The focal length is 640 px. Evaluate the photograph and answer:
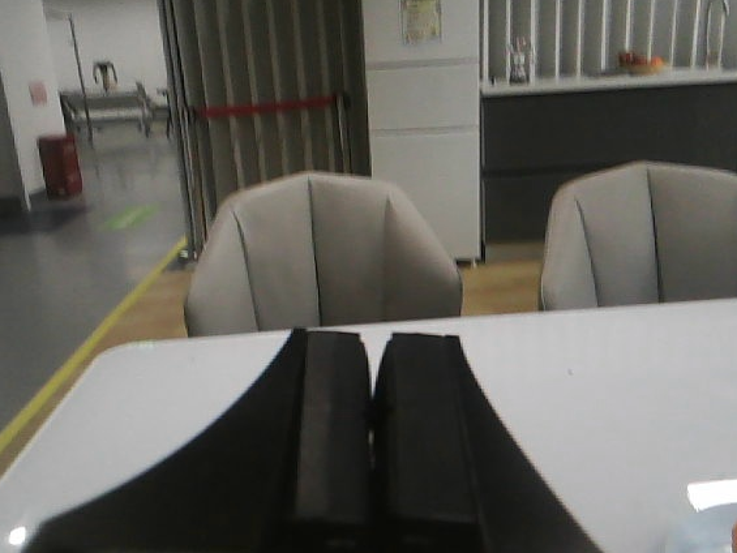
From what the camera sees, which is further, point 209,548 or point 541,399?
point 541,399

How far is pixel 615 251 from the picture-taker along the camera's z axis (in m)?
1.111

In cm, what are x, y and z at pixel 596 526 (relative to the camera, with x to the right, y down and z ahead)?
(18.6, 20.2, 53.7)

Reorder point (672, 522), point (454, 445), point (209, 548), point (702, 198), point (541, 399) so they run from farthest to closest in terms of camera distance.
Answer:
point (702, 198), point (541, 399), point (672, 522), point (454, 445), point (209, 548)

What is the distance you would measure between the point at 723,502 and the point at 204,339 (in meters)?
0.659

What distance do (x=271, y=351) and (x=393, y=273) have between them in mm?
361

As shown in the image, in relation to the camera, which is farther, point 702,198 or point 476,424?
point 702,198

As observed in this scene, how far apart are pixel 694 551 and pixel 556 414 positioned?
20.8 centimetres

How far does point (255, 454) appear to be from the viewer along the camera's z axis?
0.260ft

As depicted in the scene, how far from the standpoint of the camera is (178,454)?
3.08 inches

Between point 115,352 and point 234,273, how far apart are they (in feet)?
0.905

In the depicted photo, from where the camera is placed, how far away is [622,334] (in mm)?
862

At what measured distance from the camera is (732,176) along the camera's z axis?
1.111 meters

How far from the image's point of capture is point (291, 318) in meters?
1.196

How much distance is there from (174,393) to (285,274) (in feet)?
1.428

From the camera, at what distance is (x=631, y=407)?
2.282ft

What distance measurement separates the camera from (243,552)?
63mm

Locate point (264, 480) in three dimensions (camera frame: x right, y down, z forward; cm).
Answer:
(-1.2, 2.3, 7.4)

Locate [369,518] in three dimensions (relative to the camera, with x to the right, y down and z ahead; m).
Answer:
(0.000, 0.027, 0.075)

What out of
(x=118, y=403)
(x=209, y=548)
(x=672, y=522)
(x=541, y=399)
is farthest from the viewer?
(x=118, y=403)

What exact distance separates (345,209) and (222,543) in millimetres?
1144

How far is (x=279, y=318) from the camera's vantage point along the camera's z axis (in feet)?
3.894

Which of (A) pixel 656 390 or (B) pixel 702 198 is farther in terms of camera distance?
(B) pixel 702 198
